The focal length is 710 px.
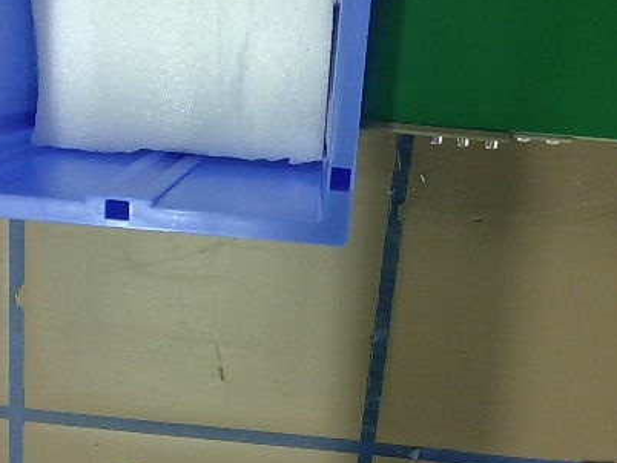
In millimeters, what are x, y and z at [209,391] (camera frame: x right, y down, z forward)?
(-67, 108, 478)

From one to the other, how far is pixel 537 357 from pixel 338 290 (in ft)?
0.453

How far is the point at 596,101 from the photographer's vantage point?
1.166 ft

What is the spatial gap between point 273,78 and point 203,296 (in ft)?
0.498

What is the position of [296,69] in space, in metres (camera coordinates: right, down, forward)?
(-0.006, -0.090, 0.394)

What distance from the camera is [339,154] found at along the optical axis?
30.0cm

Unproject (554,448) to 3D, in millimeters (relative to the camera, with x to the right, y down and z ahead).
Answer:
(166, 146, 482)

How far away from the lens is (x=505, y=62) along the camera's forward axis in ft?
1.156

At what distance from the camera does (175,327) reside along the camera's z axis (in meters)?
0.467

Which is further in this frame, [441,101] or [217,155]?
[217,155]

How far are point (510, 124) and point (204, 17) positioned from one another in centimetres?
17.3

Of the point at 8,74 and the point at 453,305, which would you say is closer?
the point at 8,74

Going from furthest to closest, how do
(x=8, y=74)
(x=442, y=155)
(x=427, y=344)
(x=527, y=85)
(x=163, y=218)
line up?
1. (x=427, y=344)
2. (x=442, y=155)
3. (x=8, y=74)
4. (x=527, y=85)
5. (x=163, y=218)

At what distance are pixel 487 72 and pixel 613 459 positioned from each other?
29.0cm

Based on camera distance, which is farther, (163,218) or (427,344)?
(427,344)

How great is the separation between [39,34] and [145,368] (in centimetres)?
22.1

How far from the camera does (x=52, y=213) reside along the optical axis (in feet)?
1.007

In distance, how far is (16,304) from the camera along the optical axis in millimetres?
466

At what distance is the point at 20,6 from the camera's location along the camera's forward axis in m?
0.385

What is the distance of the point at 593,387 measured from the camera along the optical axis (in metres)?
0.471

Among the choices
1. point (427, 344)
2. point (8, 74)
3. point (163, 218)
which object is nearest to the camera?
point (163, 218)

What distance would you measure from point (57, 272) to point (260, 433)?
0.172 m

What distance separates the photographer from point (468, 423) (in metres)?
0.479
